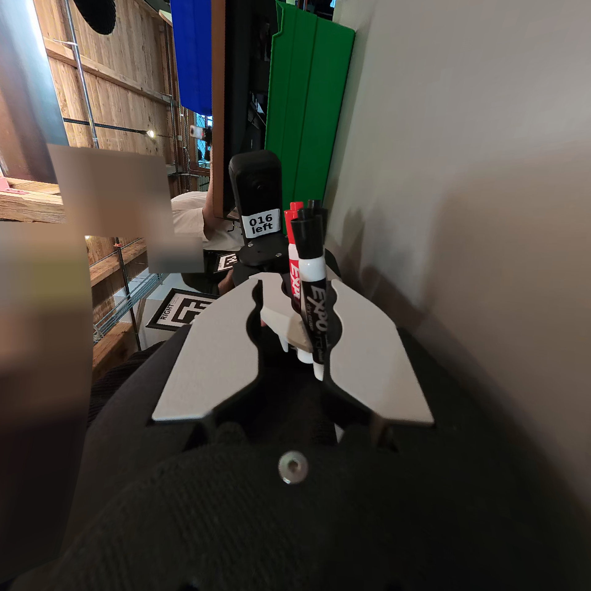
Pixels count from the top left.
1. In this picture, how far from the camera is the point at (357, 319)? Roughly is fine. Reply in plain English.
Depth: 10 cm.
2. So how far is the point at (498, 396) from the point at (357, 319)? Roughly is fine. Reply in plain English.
Roughly 5 cm in a straight line.
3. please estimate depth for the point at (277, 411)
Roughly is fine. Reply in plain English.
I'd say 28 cm.
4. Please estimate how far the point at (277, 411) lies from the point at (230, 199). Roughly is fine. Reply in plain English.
~73 cm
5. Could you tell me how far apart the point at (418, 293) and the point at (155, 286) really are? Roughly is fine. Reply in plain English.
That's roughly 520 cm.
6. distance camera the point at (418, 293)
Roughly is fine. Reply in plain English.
About 12 cm from the camera.
